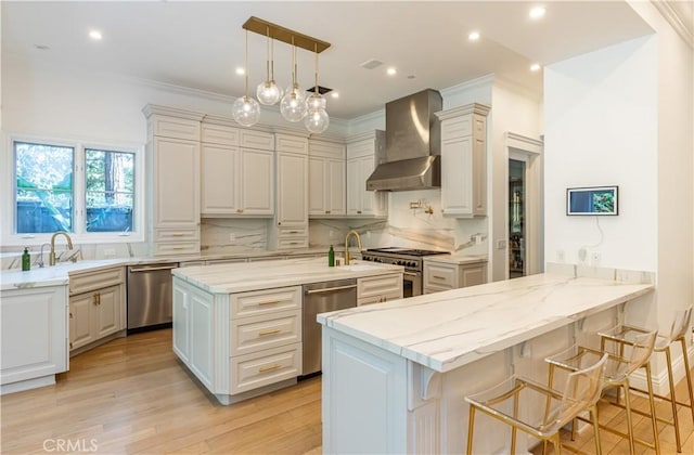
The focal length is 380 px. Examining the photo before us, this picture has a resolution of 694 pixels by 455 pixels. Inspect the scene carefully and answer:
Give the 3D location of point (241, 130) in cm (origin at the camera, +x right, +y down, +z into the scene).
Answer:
(-140, -128, 502)

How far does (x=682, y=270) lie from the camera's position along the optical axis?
3.00m

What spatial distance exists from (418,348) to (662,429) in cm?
210

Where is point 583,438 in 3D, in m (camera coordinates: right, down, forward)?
(1.39, 1.24, 2.23)

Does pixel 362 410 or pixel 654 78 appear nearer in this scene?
pixel 362 410

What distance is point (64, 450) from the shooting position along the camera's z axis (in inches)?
83.4

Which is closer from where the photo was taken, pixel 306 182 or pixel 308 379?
pixel 308 379

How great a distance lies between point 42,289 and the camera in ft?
9.42

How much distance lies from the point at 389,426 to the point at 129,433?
1736 millimetres

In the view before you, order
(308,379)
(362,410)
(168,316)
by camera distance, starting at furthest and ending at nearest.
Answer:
(168,316), (308,379), (362,410)

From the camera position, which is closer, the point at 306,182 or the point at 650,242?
the point at 650,242

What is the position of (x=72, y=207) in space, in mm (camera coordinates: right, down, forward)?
(-3105, -227, 4289)

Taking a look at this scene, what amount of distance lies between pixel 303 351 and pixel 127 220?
3.09 m

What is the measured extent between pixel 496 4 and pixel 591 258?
1942 mm

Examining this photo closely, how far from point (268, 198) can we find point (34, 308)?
291cm

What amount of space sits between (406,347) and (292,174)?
14.2ft

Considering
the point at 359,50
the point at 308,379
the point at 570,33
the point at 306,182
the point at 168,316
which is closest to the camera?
the point at 570,33

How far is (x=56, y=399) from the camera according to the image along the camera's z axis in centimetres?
269

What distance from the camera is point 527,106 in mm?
4883

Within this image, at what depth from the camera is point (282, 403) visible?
2652 mm

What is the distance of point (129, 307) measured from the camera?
4.14 m

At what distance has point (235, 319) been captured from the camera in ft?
8.36

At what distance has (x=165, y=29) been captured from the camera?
3316 mm
